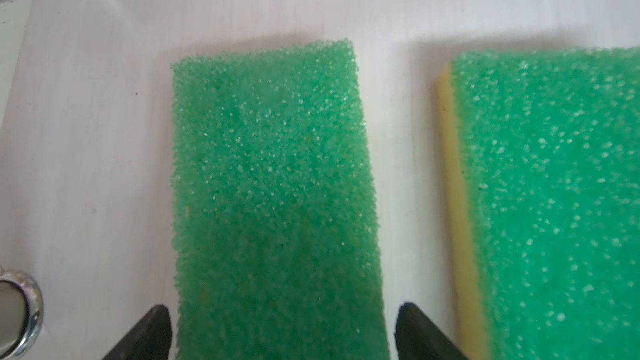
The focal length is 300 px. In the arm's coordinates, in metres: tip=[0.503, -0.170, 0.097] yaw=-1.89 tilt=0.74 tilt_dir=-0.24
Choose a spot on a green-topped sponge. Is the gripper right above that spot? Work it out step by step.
Green-topped sponge: pixel (583, 241)
Spot straight below the gripper: (282, 326)
Gap right in the picture ~ 0.092 m
Gap up in the picture ~ 0.023 m
Picture right, in the arm's axes = (cos(yaw), sin(yaw)) = (cos(-1.89), sin(-1.89)) = (-0.314, -0.949)
Picture up, in the arm's axes = (-sin(yaw), cos(yaw)) = (0.949, -0.314)
Move = gap right * picture right + gap up * picture up = 0.092 * (-0.314, -0.949) + 0.023 * (0.949, -0.314) = (-0.007, -0.095) m
Goal = tip + move = (0.503, -0.170) + (-0.007, -0.095) = (0.496, -0.265) m
Length of the move = sqrt((-0.007)**2 + (-0.095)**2) = 0.095 m
Lined up (within 0.02 m)? 0.095 >= 0.02, so no
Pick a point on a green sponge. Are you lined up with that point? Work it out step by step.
Green sponge: pixel (285, 355)
Spot straight below the gripper: (282, 326)
Gap right in the picture ~ 0.001 m
Gap up in the picture ~ -0.008 m
Picture right, in the arm's axes = (cos(yaw), sin(yaw)) = (cos(-1.89), sin(-1.89)) = (-0.314, -0.949)
Picture up, in the arm's axes = (-sin(yaw), cos(yaw)) = (0.949, -0.314)
Move = gap right * picture right + gap up * picture up = 0.001 * (-0.314, -0.949) + (-0.008) * (0.949, -0.314) = (-0.008, 0.002) m
Goal = tip + move = (0.503, -0.170) + (-0.008, 0.002) = (0.495, -0.168) m
Length of the move = sqrt((-0.008)**2 + 0.002**2) = 0.008 m
Lined up (within 0.02 m)? 0.008 < 0.02, so yes
